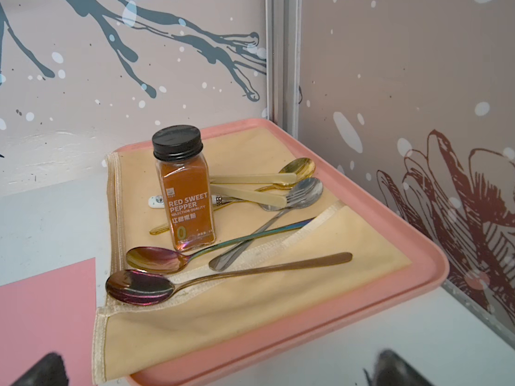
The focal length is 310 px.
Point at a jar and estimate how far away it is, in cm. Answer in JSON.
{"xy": [182, 167], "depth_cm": 26.0}
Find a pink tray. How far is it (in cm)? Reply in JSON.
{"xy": [166, 380], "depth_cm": 20.2}
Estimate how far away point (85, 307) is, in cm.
26.9
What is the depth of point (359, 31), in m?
0.35
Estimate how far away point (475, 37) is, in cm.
24.0
